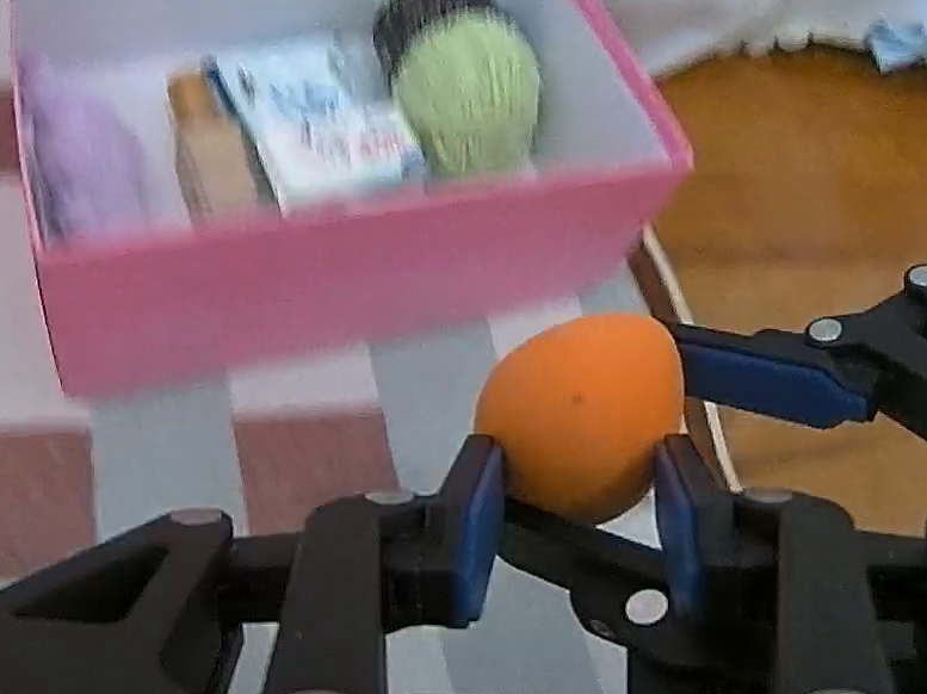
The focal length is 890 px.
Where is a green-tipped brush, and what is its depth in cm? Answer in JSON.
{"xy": [463, 84], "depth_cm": 43.7}
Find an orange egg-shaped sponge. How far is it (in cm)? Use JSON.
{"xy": [579, 413], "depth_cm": 15.1}
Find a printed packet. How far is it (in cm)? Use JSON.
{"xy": [325, 135], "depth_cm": 41.8}
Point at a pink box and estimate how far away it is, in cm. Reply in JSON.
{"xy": [347, 278], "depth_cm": 34.8}
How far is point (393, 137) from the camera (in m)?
0.435
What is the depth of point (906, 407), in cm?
18.2
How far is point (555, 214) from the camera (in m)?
0.381
